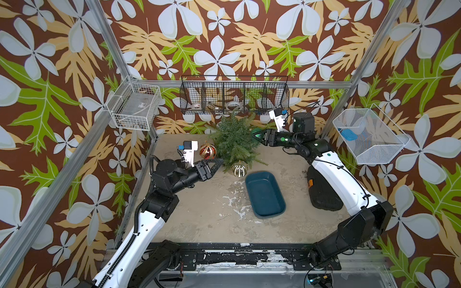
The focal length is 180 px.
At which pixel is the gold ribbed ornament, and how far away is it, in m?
(239, 169), 0.754 m
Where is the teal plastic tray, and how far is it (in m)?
(267, 200), 0.921 m
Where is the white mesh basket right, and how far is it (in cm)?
(372, 140), 83.1 cm
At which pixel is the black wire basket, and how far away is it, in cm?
(224, 94), 99.0 cm
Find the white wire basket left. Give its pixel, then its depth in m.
(133, 104), 0.876 m
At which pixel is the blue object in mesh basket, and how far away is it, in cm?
(349, 135), 87.7 cm
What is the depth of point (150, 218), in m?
0.477
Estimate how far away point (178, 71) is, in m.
0.915
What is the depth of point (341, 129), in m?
0.912
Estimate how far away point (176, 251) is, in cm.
66.3
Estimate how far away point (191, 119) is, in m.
1.175
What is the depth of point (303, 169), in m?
1.060
